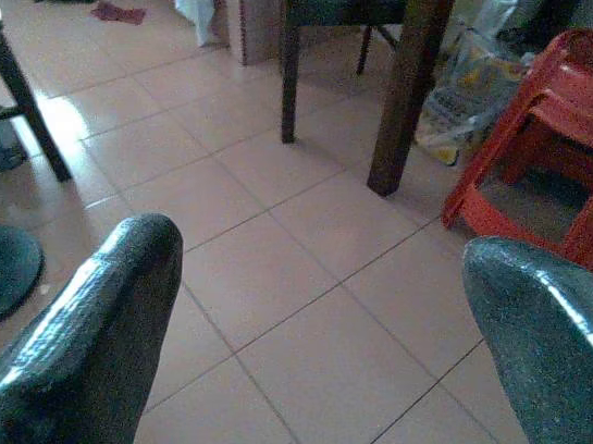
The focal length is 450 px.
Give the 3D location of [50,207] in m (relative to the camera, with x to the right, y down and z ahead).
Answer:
(-0.604, -0.036, 1.078)

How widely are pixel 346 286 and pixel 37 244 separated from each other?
68.7 centimetres

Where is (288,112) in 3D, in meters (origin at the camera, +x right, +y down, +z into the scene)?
(-0.022, -0.301, 1.213)

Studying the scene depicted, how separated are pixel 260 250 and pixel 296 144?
1.318 ft

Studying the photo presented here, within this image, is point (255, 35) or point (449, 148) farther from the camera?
point (255, 35)

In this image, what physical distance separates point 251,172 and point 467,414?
2.465 ft

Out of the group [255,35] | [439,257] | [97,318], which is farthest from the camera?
[255,35]

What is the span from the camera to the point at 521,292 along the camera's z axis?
79 millimetres

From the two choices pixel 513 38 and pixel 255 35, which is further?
pixel 255 35

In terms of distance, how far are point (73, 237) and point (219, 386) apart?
0.499m

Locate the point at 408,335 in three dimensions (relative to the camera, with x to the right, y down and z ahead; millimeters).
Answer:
(225, 229, 894)

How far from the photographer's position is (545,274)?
7.6 centimetres

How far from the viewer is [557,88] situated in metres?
0.767

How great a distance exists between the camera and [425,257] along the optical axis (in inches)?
40.15

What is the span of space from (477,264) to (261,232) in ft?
3.161

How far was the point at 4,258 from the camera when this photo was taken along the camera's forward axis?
93.8 centimetres

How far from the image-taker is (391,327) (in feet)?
2.968

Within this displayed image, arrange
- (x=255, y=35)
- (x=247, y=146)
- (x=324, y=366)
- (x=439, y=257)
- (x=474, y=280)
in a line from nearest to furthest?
(x=474, y=280)
(x=324, y=366)
(x=439, y=257)
(x=247, y=146)
(x=255, y=35)

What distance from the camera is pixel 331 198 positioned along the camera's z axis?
113.6cm

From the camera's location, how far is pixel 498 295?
0.284 ft

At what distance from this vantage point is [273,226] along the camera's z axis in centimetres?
106.3

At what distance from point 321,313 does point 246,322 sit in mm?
155

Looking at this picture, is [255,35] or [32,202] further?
[255,35]
